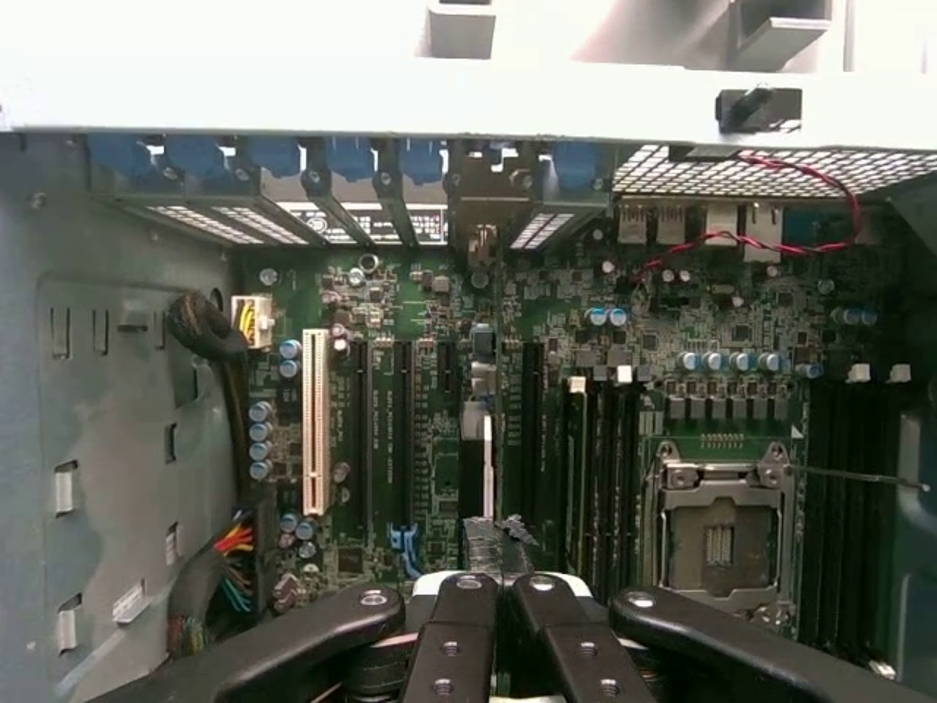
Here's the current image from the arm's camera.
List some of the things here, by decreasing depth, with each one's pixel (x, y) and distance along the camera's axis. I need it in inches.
- blue capacitor: [741, 362], 10.9 in
- black ram slot: [360, 418], 10.8 in
- blue capacitor: [688, 362], 10.7 in
- black ram slot: [533, 353], 10.7 in
- blue capacitor: [306, 529], 10.7 in
- black ram slot: [404, 369], 10.7 in
- blue capacitor: [289, 522], 10.7 in
- blue capacitor: [618, 317], 10.7 in
- blue capacitor: [598, 317], 10.7 in
- blue capacitor: [259, 412], 10.6 in
- blue capacitor: [259, 432], 10.6 in
- blue capacitor: [259, 451], 10.6 in
- blue capacitor: [289, 369], 10.6 in
- blue capacitor: [289, 349], 10.5 in
- white pci slot: [315, 343], 10.4 in
- black cable bundle: [193, 320], 8.3 in
- blue plastic clip: [576, 164], 6.1 in
- blue plastic clip: [352, 158], 6.1 in
- blue plastic clip: [275, 154], 6.0 in
- blue plastic clip: [199, 157], 6.0 in

